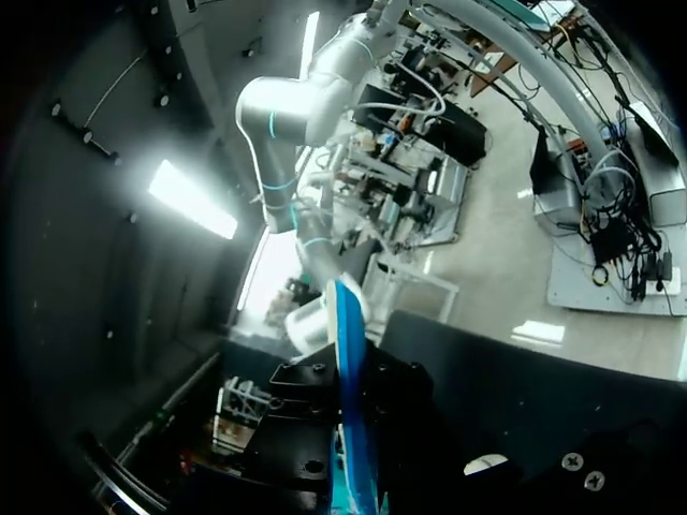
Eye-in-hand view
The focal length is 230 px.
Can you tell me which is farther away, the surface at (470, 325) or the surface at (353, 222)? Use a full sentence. Out of the surface at (470, 325) and the surface at (353, 222), the one further from the camera is the surface at (353, 222).
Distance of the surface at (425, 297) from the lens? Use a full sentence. The surface at (425, 297) lies at roughly 6.2ft from the camera.
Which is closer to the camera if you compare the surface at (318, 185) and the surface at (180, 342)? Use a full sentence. Out of the surface at (318, 185) and the surface at (180, 342), closest to the camera is the surface at (318, 185).
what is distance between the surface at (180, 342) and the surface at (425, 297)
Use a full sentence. Measured in 3D, the distance from the surface at (180, 342) to the surface at (425, 297) is 13.5ft.
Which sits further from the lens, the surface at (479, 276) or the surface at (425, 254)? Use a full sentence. Between the surface at (425, 254) and the surface at (479, 276), the object deeper in the scene is the surface at (425, 254).
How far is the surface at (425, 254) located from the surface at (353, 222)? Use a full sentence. The distance of the surface at (425, 254) from the surface at (353, 222) is about 7.0ft.
